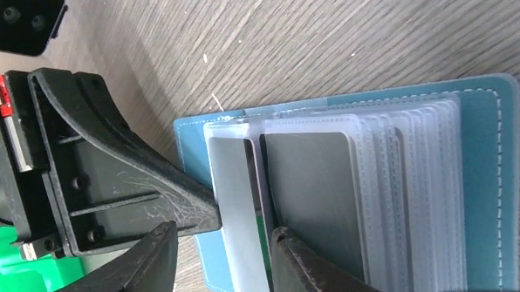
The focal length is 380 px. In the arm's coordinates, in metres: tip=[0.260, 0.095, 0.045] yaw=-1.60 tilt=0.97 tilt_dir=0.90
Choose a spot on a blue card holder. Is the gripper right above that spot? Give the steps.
Blue card holder: pixel (489, 92)
Going straight down, the gripper lands at: (250, 221)
Gap right in the picture ≈ 0.070 m
Gap up in the picture ≈ 0.058 m
Picture right, in the arm's axes = (cos(yaw), sin(yaw)) = (cos(-1.60), sin(-1.60)) = (-0.029, -1.000)
Picture up, in the arm's axes = (-sin(yaw), cos(yaw)) = (1.000, -0.029)
Move = gap right × picture right + gap up × picture up = 0.070 × (-0.029, -1.000) + 0.058 × (1.000, -0.029) = (0.056, -0.072) m
New position = tip + move = (0.260, 0.095) + (0.056, -0.072) = (0.316, 0.023) m
Distance to move = √(0.056² + (-0.072)²) = 0.091 m
Lined up (within 0.02 m)? 0.091 ≥ 0.02, so no
